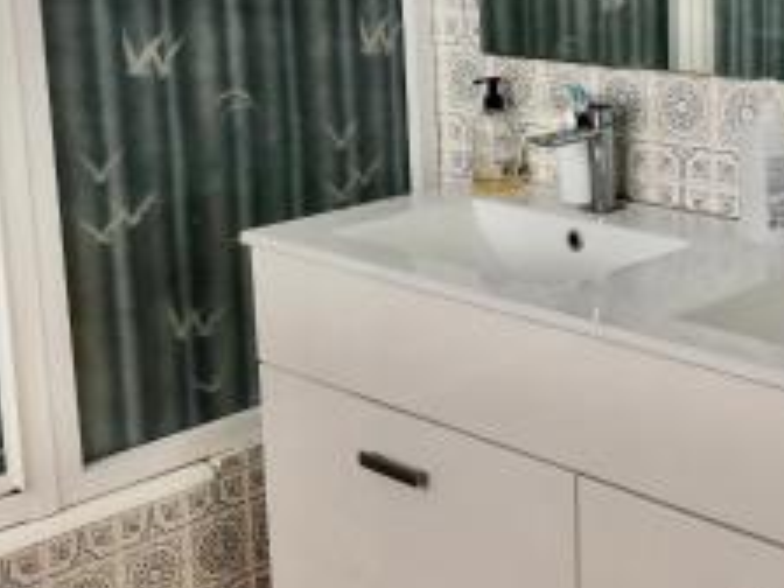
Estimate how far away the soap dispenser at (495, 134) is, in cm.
228.1
